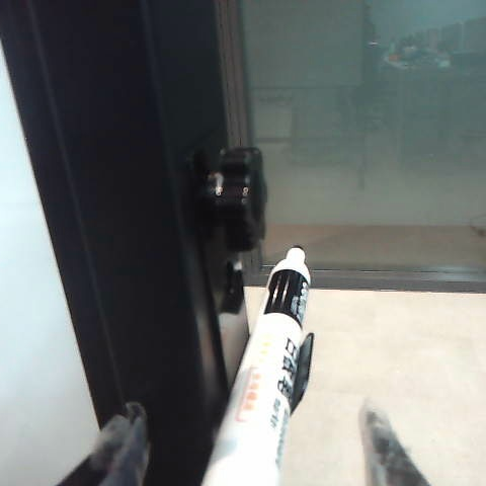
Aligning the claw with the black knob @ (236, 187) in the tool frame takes 3 mm left and 45 mm up.
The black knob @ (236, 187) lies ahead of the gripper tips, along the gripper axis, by 16 mm.
